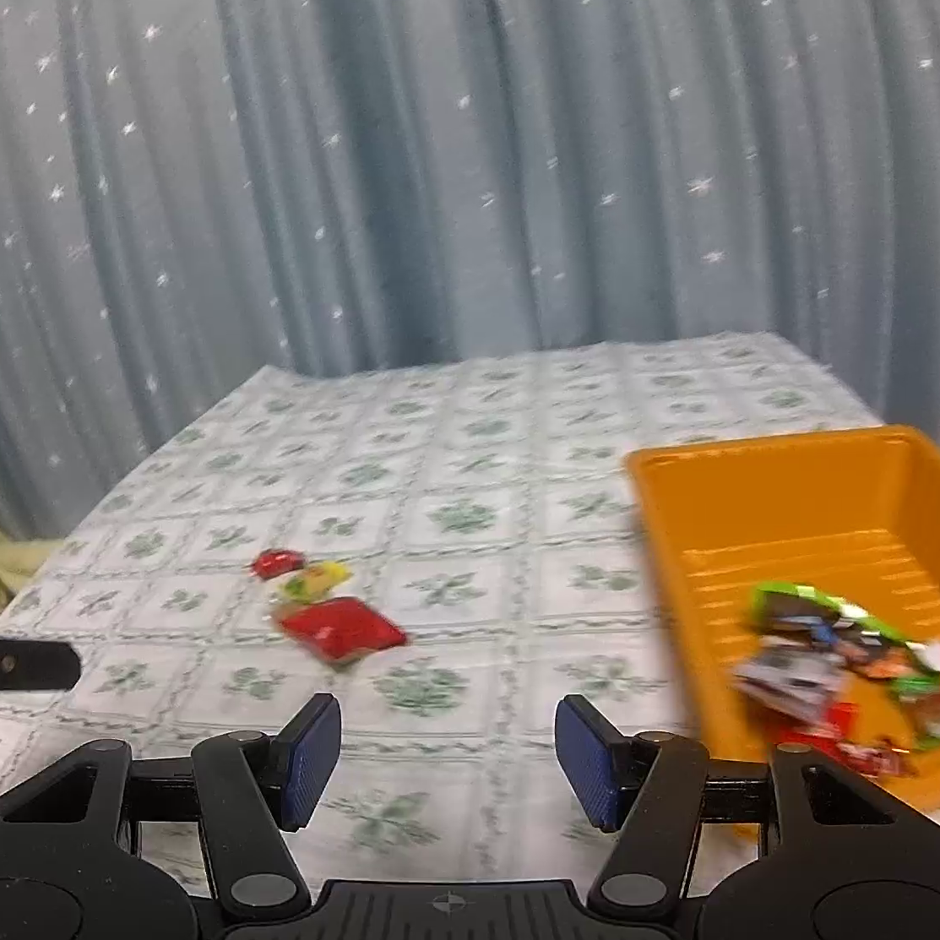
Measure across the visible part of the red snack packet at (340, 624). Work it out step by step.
Physical size: about 3.6 cm
Edges: (332, 600), (353, 660)
Apparent size = sqrt((353 - 332)^2 + (660 - 600)^2) = 64 px
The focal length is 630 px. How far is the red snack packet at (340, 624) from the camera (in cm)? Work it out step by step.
Depth = focal length * physical size / apparent size = 630 * 3.6 / 64 = 35.4 cm
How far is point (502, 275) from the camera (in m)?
0.789
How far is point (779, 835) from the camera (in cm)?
6.3
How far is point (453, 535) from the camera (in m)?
0.452
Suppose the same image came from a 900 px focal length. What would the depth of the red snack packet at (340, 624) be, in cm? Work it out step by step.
Depth = focal length * physical size / apparent size = 900 * 3.6 / 64 = 50.6 cm
